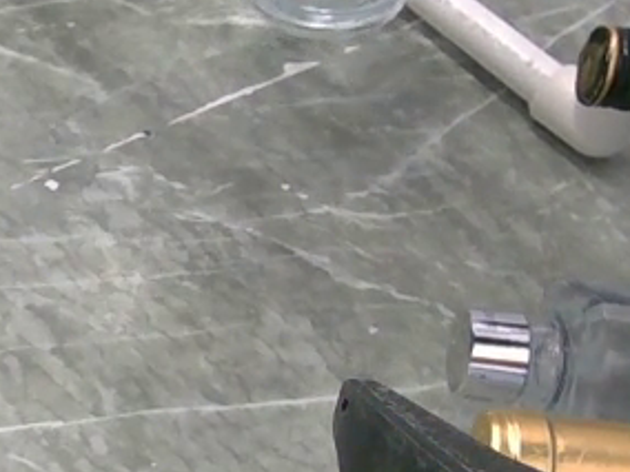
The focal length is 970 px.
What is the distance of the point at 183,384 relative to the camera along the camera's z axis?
43.3cm

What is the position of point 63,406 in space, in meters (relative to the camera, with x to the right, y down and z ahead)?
(-0.111, 0.076, 0.415)

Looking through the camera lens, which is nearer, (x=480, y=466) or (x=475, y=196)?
(x=480, y=466)

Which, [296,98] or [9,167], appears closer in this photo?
[9,167]

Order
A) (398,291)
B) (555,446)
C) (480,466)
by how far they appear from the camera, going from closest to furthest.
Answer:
(480,466) < (555,446) < (398,291)

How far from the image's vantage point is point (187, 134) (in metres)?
0.53

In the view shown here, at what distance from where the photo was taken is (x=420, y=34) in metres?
0.61

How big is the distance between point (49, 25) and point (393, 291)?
263 millimetres

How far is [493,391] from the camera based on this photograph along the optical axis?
1.233 feet

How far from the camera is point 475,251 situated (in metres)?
0.51

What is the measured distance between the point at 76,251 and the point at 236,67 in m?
0.16

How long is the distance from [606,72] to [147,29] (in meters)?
0.30

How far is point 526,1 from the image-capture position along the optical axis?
64.0 cm

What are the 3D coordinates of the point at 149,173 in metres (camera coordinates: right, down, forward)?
(-0.088, -0.033, 0.508)

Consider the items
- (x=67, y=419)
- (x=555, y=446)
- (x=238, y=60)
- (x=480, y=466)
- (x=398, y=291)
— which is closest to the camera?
(x=480, y=466)

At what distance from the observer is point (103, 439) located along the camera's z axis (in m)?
0.41

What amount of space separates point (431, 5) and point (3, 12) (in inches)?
10.00

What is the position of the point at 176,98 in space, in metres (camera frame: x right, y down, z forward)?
(-0.079, -0.078, 0.545)

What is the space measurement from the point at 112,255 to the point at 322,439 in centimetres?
13.6

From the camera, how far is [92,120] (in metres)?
0.53

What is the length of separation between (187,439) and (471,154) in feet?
0.76

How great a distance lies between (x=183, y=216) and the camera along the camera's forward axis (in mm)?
493

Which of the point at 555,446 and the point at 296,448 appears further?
the point at 296,448
